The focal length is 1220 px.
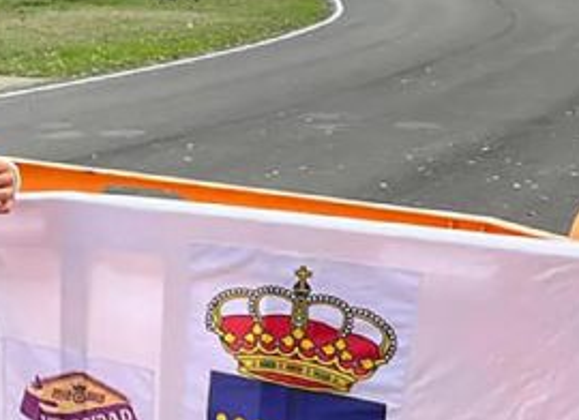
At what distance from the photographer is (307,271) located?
96.8 inches

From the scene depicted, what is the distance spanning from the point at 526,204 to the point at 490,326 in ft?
22.7

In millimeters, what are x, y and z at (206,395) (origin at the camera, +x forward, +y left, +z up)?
(2606, 177, -400)

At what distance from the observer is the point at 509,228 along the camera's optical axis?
2853 millimetres

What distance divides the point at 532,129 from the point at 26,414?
10357mm

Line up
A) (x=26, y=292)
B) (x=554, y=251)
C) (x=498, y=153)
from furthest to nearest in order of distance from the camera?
(x=498, y=153) → (x=26, y=292) → (x=554, y=251)

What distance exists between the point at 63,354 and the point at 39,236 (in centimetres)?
28

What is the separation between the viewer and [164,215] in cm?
257

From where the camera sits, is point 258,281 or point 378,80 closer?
point 258,281

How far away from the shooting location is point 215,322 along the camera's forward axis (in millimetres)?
2563

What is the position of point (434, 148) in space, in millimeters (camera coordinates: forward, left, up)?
(11410, -1318, 554)

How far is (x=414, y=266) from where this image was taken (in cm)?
239

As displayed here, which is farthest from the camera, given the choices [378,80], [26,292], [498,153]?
[378,80]

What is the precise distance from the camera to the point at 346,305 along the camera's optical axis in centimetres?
244

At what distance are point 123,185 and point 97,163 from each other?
725cm

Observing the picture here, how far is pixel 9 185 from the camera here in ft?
8.68

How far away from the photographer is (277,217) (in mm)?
2461

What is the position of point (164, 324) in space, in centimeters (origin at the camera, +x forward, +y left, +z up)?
(263, 27, -25)

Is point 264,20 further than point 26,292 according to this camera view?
Yes

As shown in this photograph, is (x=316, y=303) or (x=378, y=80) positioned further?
(x=378, y=80)

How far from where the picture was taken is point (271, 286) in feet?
8.18

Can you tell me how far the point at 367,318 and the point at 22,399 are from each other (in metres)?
0.91

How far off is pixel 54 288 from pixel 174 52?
1633 centimetres
